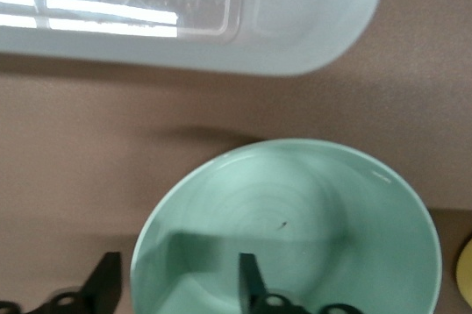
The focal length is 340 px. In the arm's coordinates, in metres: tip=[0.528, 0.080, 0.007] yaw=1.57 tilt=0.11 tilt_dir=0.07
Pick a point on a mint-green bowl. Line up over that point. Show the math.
Mint-green bowl: pixel (339, 231)
Going straight down, the gripper lands at: (178, 282)
Error right in the picture ≈ 0.081 m
Error up in the picture ≈ 0.020 m
Picture right, in the arm's axes = (cos(yaw), sin(yaw)) = (cos(1.57), sin(1.57)) = (0.001, 1.000)
Picture up, in the arm's axes = (-sin(yaw), cos(yaw)) = (-1.000, 0.001)
Move = error right * picture right + error up * picture up = 0.081 * (0.001, 1.000) + 0.020 * (-1.000, 0.001) = (-0.020, 0.081) m
Goal = tip + move = (0.528, 0.080) + (-0.020, 0.081) = (0.508, 0.161) m
Length of the move = sqrt((-0.020)^2 + 0.081^2) = 0.083 m
Already lined up (within 0.02 m)? 0.083 >= 0.02, so no
